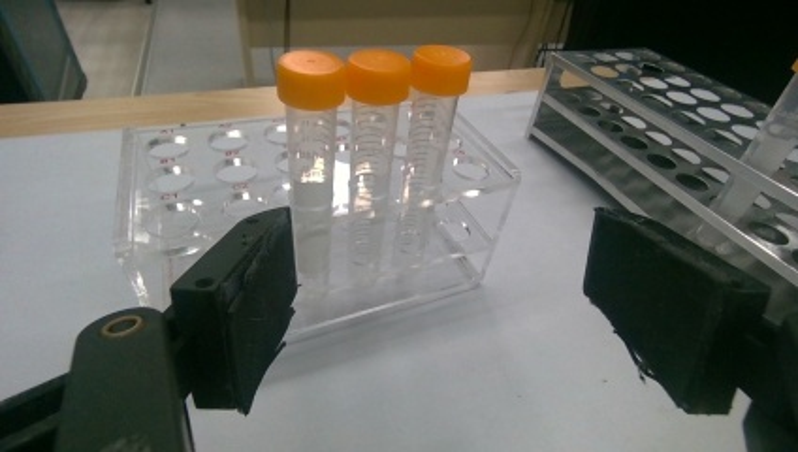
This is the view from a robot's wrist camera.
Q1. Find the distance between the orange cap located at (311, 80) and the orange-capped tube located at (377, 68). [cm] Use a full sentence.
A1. The real-world distance between the orange cap located at (311, 80) and the orange-capped tube located at (377, 68) is approximately 2.1 cm.

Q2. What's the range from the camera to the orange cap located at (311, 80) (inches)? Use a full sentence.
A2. From the viewpoint of this photo, the orange cap located at (311, 80) is 4.6 in away.

